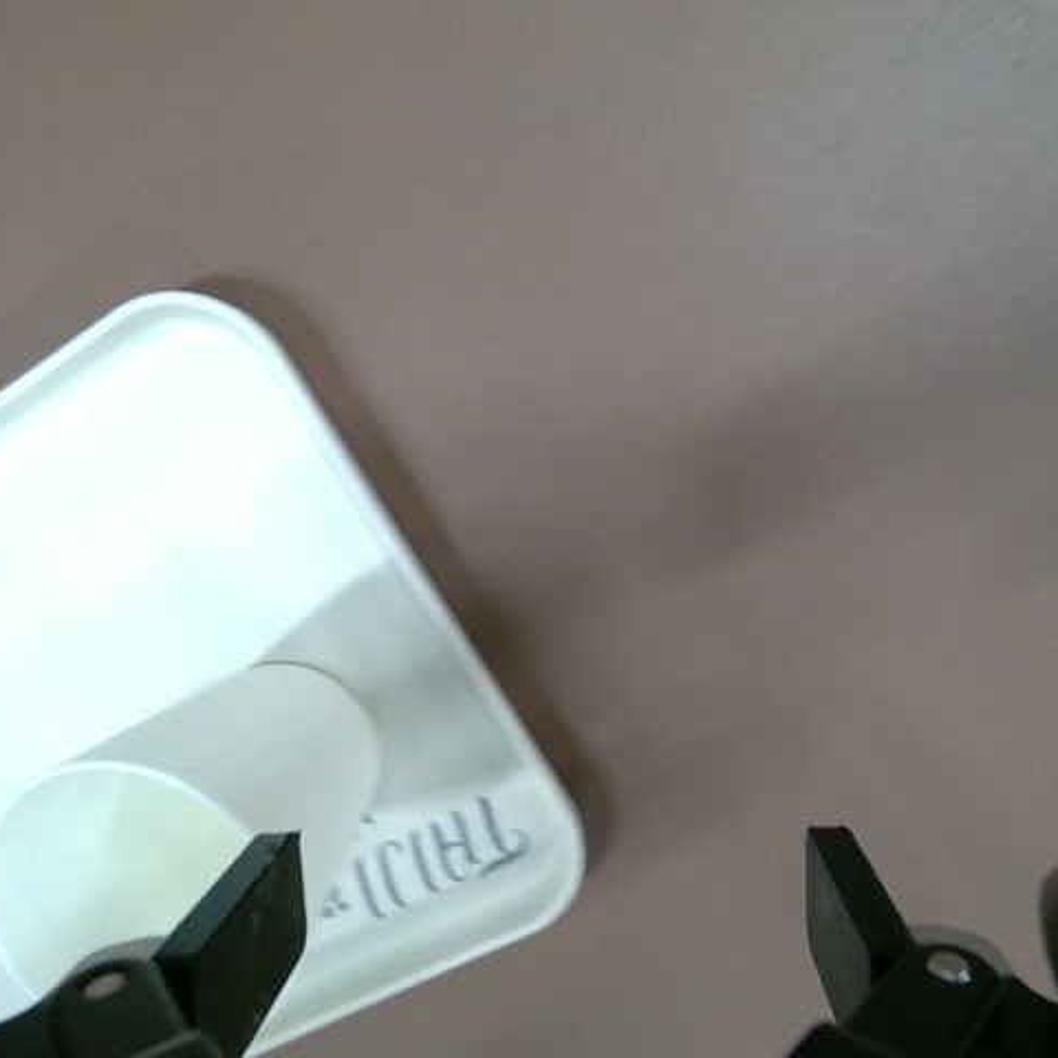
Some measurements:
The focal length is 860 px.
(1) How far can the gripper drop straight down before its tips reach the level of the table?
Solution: 3.7 inches
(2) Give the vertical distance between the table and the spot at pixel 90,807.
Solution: 2.3 inches
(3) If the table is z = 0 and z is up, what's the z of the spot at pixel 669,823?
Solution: 0.0 inches
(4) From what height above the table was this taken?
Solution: 9.4 inches
